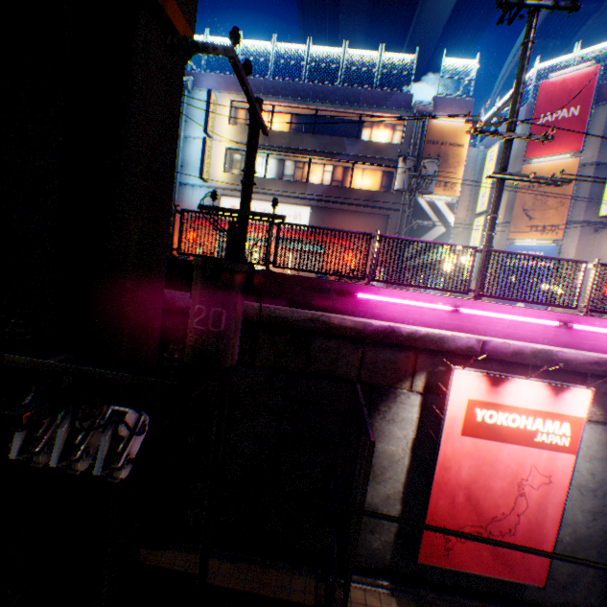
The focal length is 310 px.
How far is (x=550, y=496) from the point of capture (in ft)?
20.7

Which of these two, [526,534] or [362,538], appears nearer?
[526,534]

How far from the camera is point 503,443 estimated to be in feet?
20.6

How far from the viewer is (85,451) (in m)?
2.25

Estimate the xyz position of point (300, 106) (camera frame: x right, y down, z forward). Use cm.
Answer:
(-19, -1254, 1949)

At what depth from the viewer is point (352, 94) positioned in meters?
19.2

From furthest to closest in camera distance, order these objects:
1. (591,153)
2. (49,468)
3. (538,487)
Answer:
1. (591,153)
2. (538,487)
3. (49,468)

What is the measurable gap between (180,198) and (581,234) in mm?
23713

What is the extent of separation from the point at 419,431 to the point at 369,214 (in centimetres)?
1574

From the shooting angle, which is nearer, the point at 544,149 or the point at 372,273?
the point at 372,273

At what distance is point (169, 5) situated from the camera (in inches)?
187

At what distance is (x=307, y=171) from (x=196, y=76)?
30.4ft

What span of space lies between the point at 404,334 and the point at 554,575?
6.71 meters

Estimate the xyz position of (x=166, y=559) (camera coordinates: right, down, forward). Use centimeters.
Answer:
(-326, 607, 728)

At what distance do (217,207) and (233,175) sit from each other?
16591mm

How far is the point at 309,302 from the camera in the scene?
23.9 ft

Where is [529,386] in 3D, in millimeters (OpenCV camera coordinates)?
(4494, 1650, 6126)

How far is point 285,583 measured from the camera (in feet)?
23.4

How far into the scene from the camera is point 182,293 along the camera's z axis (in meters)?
6.99

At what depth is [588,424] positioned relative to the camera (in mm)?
6758

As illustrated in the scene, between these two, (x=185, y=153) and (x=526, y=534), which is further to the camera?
(x=185, y=153)

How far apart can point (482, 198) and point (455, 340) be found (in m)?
19.3

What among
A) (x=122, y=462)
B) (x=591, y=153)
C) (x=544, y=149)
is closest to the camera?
(x=122, y=462)
